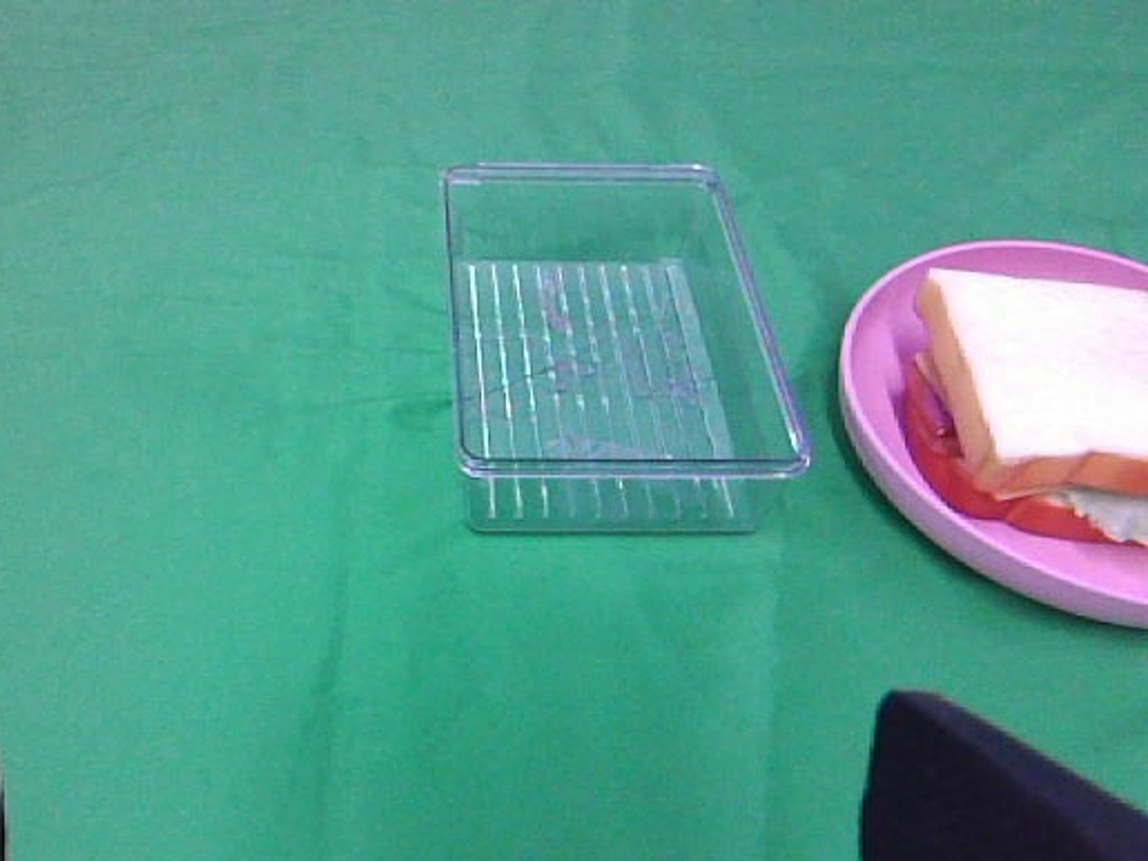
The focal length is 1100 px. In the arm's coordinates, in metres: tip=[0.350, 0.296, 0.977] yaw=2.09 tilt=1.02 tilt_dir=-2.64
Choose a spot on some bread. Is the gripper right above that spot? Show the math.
Bread: at (1037, 358)
Where the gripper would land: below the image
Gap right in the image ≈ 0.260 m
Gap up in the image ≈ 0.271 m
Image right, in the arm's axes = (cos(yaw), sin(yaw)) = (cos(2.09), sin(2.09)) = (-0.496, 0.868)
Image up, in the arm's axes = (-sin(yaw), cos(yaw)) = (-0.868, -0.496)
Move = gap right × image right + gap up × image up = 0.260 × (-0.496, 0.868) + 0.271 × (-0.868, -0.496) = (-0.364, 0.091) m
Goal = tip + move = (0.350, 0.296) + (-0.364, 0.091) = (-0.014, 0.387) m
Distance to move = √((-0.364)² + 0.091²) = 0.375 m
Lined up (within 0.02 m)? 0.375 ≥ 0.02, so no
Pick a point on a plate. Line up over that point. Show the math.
Plate: at (1082, 578)
Where the gripper would land: below the image
Gap right in the image ≈ 0.250 m
Gap up in the image ≈ 0.173 m
Image right, in the arm's axes = (cos(yaw), sin(yaw)) = (cos(2.09), sin(2.09)) = (-0.496, 0.868)
Image up, in the arm's axes = (-sin(yaw), cos(yaw)) = (-0.868, -0.496)
Move = gap right × image right + gap up × image up = 0.250 × (-0.496, 0.868) + 0.173 × (-0.868, -0.496) = (-0.274, 0.131) m
Goal = tip + move = (0.350, 0.296) + (-0.274, 0.131) = (0.076, 0.427) m
Distance to move = √((-0.274)² + 0.131²) = 0.304 m
Lined up already (within 0.02 m)? 0.304 ≥ 0.02, so no
